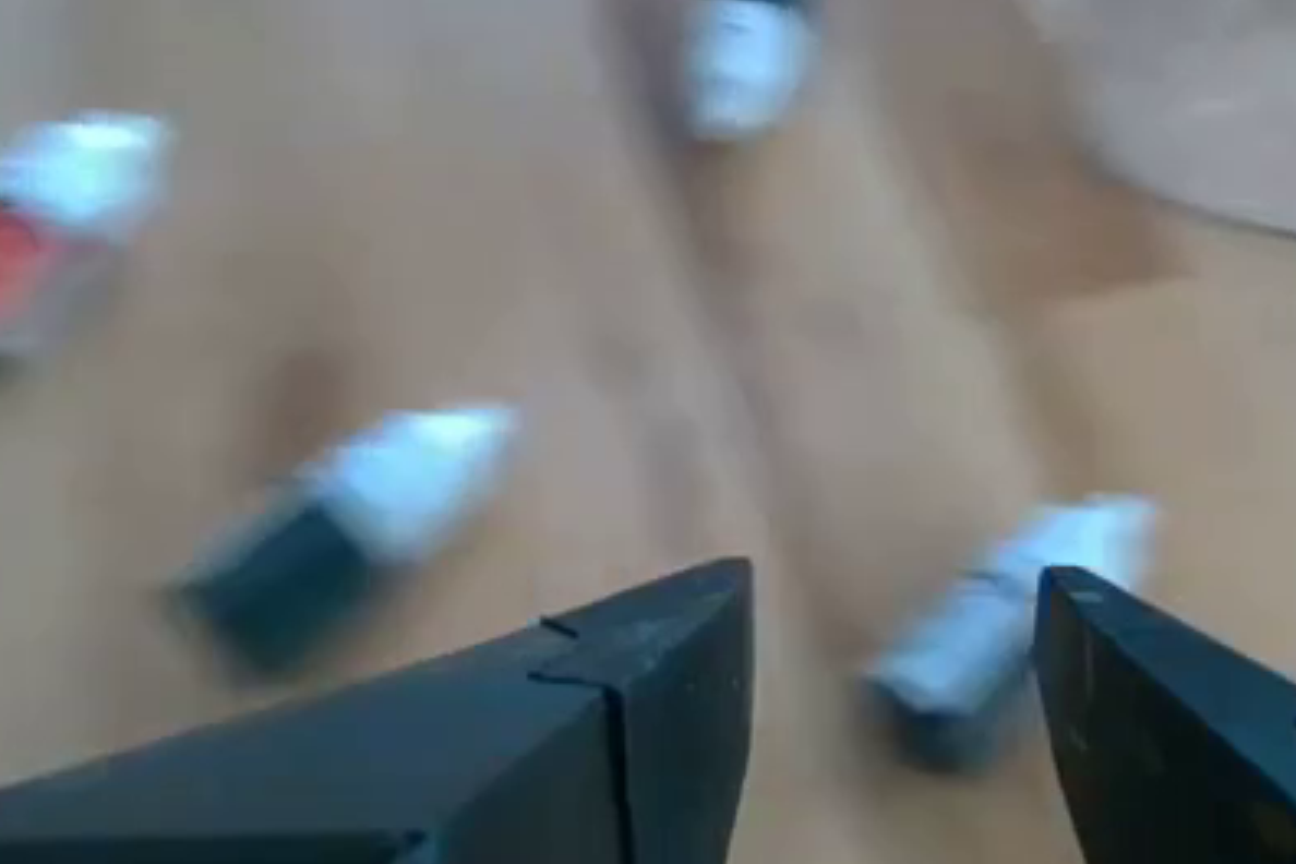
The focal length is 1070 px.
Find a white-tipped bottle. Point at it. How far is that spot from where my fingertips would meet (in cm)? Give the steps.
Where the fingertips would meet: at (911, 607), depth: about 10.9 cm
White-tipped bottle: at (384, 499), depth: about 14.5 cm
Ahead = object depth - fingertip depth = 14.5 - 10.9 = 3.6 cm
Right of the fingertips: about -6.9 cm
Down from the fingertips: about -0.9 cm
Distance = sqrt(ahead^2 + right^2 + down^2) = sqrt(3.6^2 + (-6.9)^2 + (-0.9)^2) = 7.8 cm
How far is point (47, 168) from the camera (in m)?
0.169
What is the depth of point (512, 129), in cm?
20.0
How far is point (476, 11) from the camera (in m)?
0.214
